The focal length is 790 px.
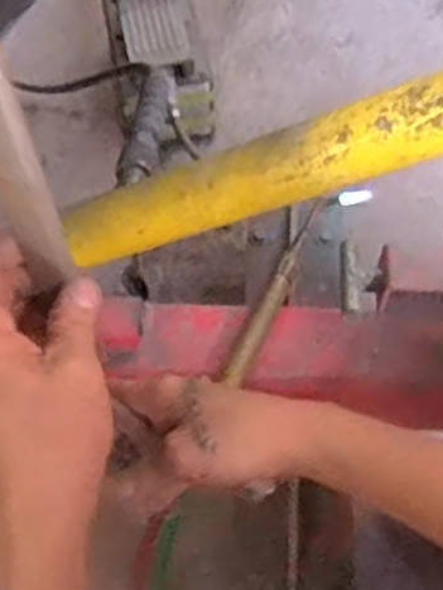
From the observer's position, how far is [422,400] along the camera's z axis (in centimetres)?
77.3

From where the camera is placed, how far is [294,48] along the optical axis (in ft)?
4.367

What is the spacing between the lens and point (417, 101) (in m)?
0.539

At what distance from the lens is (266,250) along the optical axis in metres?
0.965

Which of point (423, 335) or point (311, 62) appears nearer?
point (423, 335)

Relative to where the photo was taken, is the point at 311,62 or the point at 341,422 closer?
the point at 341,422

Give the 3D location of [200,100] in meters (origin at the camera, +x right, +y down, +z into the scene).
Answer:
(-0.030, -0.275, 1.139)

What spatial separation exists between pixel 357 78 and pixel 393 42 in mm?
104

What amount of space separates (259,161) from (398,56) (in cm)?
82.5

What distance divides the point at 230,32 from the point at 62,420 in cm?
112.6

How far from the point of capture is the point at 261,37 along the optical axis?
52.90 inches

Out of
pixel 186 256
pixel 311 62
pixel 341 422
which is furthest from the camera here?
pixel 311 62

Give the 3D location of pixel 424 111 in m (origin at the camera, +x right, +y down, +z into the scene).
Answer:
(0.135, -0.121, 0.536)

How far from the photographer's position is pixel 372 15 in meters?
1.376

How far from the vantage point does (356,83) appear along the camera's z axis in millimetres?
1292

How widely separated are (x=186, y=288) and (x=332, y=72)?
0.464 m

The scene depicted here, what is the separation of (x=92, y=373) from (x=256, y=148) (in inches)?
11.48

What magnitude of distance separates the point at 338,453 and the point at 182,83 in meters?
0.811

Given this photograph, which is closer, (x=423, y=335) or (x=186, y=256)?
(x=423, y=335)

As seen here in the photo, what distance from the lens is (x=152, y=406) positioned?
1.493ft

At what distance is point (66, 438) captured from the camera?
1.097ft

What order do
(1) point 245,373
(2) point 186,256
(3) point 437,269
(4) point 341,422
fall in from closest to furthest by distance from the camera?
(4) point 341,422
(3) point 437,269
(1) point 245,373
(2) point 186,256

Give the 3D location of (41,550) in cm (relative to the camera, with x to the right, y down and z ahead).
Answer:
(-7.4, 10.6, 31.8)
